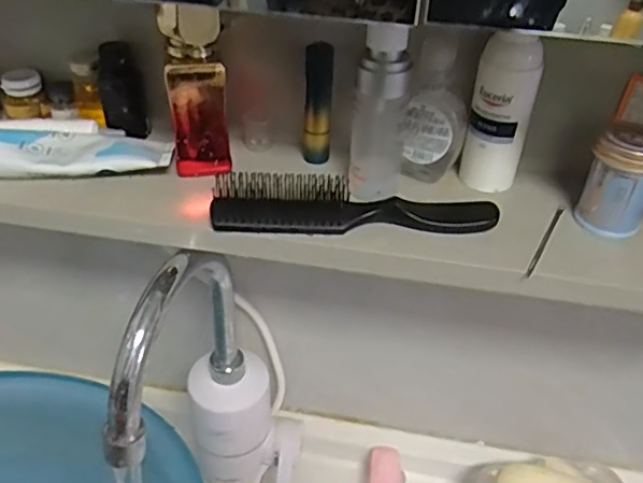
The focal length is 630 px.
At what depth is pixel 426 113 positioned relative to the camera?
384 mm

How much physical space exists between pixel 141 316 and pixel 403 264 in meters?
0.151

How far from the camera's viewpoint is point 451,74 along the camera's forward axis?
0.378 m

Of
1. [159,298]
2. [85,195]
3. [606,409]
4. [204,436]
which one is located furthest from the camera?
[606,409]

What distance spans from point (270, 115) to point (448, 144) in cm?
12.5

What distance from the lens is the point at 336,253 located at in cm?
36.5

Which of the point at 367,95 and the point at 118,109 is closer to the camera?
the point at 367,95

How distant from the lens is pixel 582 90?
43.5 cm

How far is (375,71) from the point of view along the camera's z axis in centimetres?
34.8

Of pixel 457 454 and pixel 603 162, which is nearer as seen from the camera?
pixel 603 162

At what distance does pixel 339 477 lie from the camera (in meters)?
0.642

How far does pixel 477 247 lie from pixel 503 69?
0.346ft

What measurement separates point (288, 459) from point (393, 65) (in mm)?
367

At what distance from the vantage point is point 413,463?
64.3 centimetres

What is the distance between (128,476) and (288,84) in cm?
26.7

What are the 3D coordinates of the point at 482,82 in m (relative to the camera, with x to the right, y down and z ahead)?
(0.096, -0.095, 0.374)

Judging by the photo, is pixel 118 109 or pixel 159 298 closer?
pixel 159 298

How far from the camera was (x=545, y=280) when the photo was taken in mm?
344

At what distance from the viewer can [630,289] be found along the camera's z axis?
13.27 inches

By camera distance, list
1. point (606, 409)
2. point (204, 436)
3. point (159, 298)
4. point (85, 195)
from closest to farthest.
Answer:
point (159, 298) < point (85, 195) < point (204, 436) < point (606, 409)

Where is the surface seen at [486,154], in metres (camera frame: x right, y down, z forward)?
(0.103, -0.055, 0.392)

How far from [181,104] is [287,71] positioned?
83 millimetres

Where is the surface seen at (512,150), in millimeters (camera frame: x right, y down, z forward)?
(120, -57, 392)
